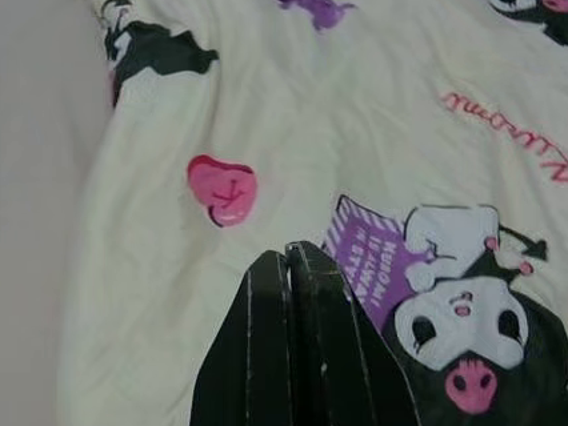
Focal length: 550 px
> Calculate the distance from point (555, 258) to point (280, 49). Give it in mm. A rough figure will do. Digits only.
332
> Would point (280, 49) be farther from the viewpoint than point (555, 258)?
Yes
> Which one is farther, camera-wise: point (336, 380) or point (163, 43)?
point (163, 43)
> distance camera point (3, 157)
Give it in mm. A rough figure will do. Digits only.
560
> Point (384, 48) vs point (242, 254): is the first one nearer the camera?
No
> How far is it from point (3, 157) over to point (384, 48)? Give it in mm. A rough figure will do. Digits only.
422
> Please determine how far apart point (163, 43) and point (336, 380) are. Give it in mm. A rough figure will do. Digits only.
543
